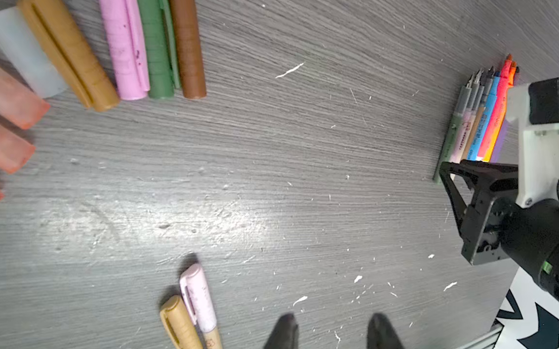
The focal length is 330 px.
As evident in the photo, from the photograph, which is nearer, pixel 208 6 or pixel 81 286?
pixel 208 6

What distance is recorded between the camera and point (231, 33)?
0.670ft

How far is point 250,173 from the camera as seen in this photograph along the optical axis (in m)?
0.25

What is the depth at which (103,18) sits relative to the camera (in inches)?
6.71

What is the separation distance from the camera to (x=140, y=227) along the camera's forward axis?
0.752 ft

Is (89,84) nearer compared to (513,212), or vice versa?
(89,84)

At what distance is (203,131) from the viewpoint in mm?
222

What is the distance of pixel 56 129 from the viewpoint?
187 millimetres

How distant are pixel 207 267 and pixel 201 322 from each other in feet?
0.13

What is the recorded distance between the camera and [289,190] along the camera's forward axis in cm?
27.4

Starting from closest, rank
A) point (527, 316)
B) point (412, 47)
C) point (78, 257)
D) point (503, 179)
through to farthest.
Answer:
1. point (78, 257)
2. point (503, 179)
3. point (412, 47)
4. point (527, 316)

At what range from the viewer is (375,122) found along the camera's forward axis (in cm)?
28.8

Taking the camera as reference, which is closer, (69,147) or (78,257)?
(69,147)

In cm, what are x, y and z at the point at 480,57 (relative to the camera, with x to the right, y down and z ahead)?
(22.1, -12.0, 32.4)

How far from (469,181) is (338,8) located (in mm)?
184

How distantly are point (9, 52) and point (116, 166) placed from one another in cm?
7.1

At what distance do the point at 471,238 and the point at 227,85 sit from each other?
0.732 feet

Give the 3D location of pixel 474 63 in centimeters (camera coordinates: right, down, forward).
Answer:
(21.4, -11.4, 32.3)

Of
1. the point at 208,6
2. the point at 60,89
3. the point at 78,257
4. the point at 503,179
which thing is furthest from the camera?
the point at 503,179

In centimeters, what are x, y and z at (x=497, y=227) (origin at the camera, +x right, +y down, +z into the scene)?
(17.6, 4.0, 24.3)

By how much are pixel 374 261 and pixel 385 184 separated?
3.70 inches

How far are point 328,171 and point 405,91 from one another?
10.4 cm

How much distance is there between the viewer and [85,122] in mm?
192
